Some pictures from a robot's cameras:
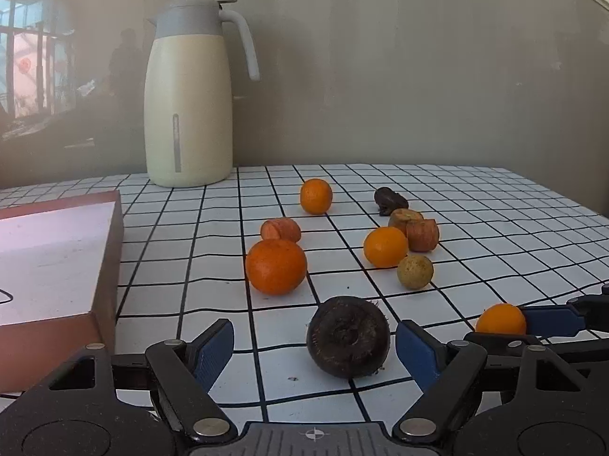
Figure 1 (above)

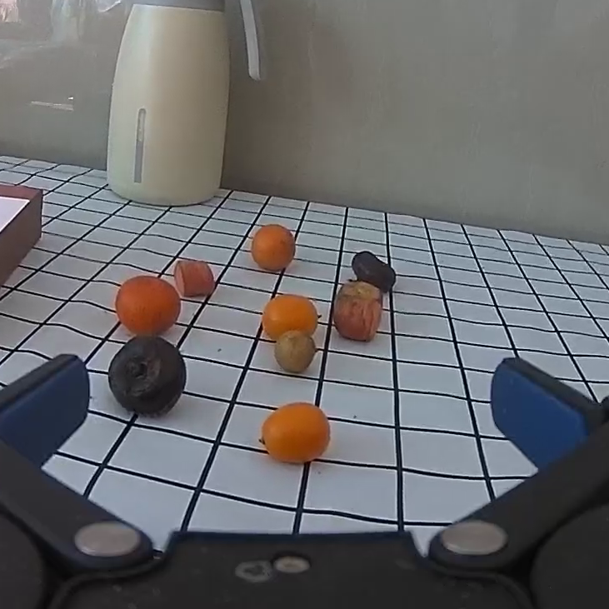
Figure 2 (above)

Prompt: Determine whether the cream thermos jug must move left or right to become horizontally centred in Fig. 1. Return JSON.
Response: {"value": "right"}

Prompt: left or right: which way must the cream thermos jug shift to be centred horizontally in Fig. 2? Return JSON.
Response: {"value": "right"}

